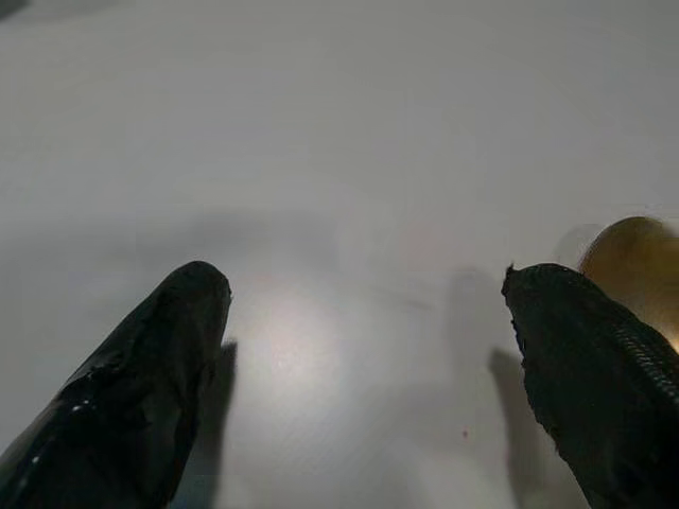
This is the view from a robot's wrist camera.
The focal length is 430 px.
[request] Has the point at <388, 202> got more than 32 cm of space between it and the camera? (Y/N)
[reply] N
[request] how far between the point at <327, 414> and the point at <395, 282>
Answer in a sentence.
[reply] The vector from the point at <327, 414> to the point at <395, 282> has a length of 4.6 cm.
[request] How far do you reckon the point at <581, 257> is from the point at <150, 318>? Answer in a sentence.
[reply] The point at <150, 318> lies at a distance from the point at <581, 257> of about 13.6 cm.
[request] Depth to the point at <581, 257>, please. Answer in a sentence.
[reply] The distance from the camera to the point at <581, 257> is 14.6 cm.
[request] Seen from the camera, which is farther off, the point at <150, 318> or the point at <327, 414>? Answer in a sentence.
[reply] Between the point at <150, 318> and the point at <327, 414>, the greater distance from the camera belongs to the point at <327, 414>.
[request] Estimate depth: the point at <544, 330>. Answer in a sentence.
[reply] The point at <544, 330> appears at a camera distance of 8.2 cm.
